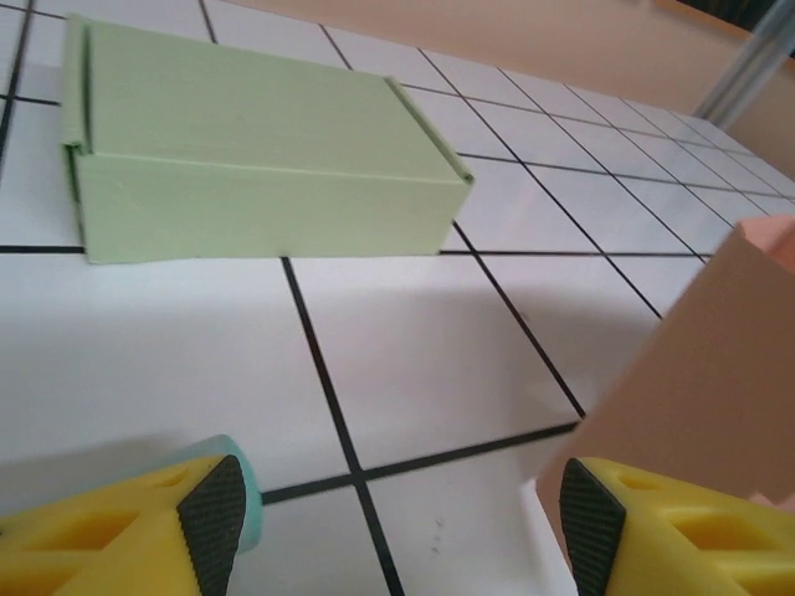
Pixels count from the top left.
<question>Determine if the green box at (250, 149) is positioned left of the end effector.</question>
<answer>Yep</answer>
<question>Along the line the hand is pointing, how far ahead of the fingertips does the green box at (250, 149) lie?</question>
<answer>About 11.3 cm along the axis.</answer>
<question>How far from the tips of my gripper is the raised pink box at (708, 374)?</question>
<answer>approx 7.1 cm</answer>
